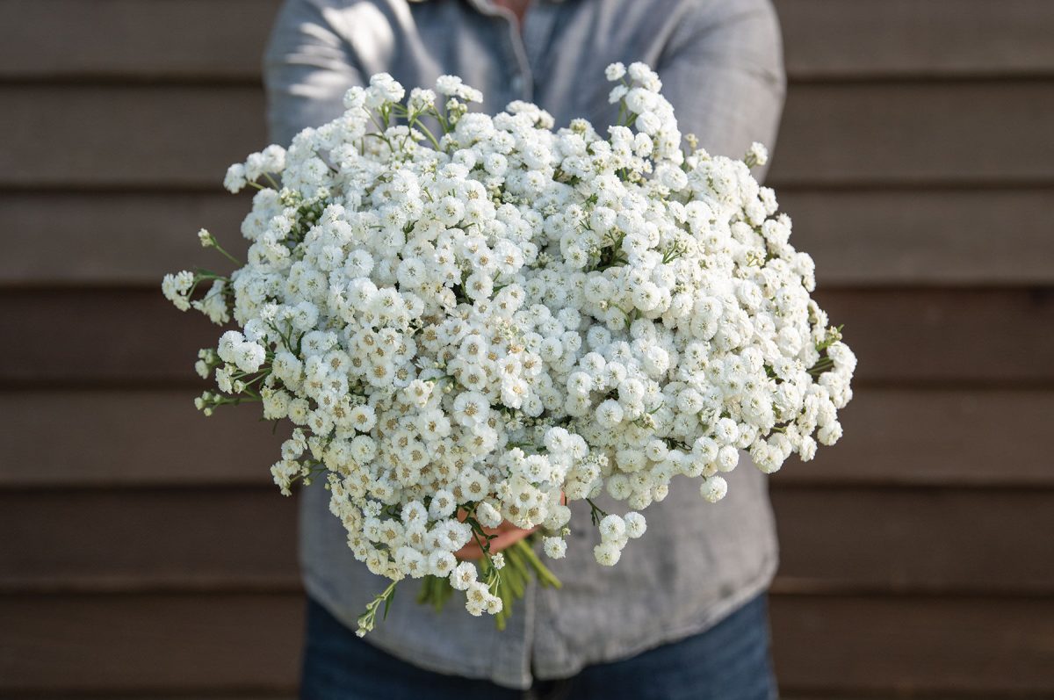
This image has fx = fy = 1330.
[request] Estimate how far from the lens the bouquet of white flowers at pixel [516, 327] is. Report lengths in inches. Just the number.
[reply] 27.1
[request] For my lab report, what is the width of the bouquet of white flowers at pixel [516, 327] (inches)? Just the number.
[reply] 14.2
